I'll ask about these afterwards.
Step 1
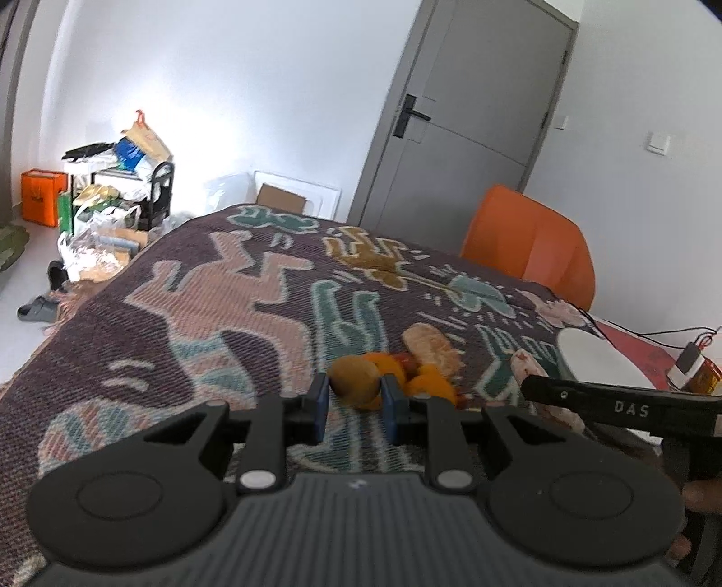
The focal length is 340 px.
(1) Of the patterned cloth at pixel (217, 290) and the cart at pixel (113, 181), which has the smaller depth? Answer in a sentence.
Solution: In the depth comparison of the patterned cloth at pixel (217, 290) and the cart at pixel (113, 181), the closer one is the patterned cloth.
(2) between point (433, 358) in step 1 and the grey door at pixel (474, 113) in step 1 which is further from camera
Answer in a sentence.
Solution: Of point (433, 358) in step 1 and the grey door at pixel (474, 113) in step 1, the one farther from the camera is the grey door at pixel (474, 113) in step 1.
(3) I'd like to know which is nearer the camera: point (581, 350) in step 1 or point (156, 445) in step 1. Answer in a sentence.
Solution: In the depth comparison of point (581, 350) in step 1 and point (156, 445) in step 1, the closer one is point (156, 445) in step 1.
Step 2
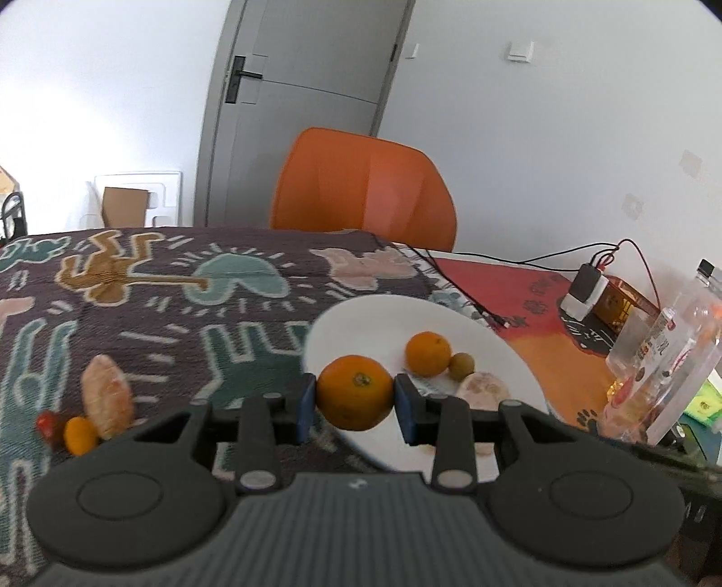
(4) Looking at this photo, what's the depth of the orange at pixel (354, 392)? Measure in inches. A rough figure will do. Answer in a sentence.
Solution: From the look of it, the orange at pixel (354, 392) is 5 inches from the camera.
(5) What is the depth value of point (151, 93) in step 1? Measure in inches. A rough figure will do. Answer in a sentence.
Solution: The camera sees point (151, 93) in step 1 at a depth of 52 inches.
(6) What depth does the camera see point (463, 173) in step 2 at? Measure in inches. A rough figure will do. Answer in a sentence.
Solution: The z-distance from the camera to point (463, 173) in step 2 is 44 inches.
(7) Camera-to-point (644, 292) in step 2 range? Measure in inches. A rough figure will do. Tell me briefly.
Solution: The depth of point (644, 292) in step 2 is 22 inches.
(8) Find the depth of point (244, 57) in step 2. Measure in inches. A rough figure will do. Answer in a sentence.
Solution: From where the picture was taken, point (244, 57) in step 2 is about 45 inches away.
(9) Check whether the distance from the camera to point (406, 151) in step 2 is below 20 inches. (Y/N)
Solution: N.
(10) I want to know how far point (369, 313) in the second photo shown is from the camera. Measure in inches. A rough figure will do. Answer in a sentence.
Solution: From the lens, point (369, 313) in the second photo shown is about 12 inches away.
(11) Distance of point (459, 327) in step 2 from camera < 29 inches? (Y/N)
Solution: Y.
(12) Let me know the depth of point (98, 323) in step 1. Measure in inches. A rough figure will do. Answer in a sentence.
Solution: The camera sees point (98, 323) in step 1 at a depth of 8 inches.
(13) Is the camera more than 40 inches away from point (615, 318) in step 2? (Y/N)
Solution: N.
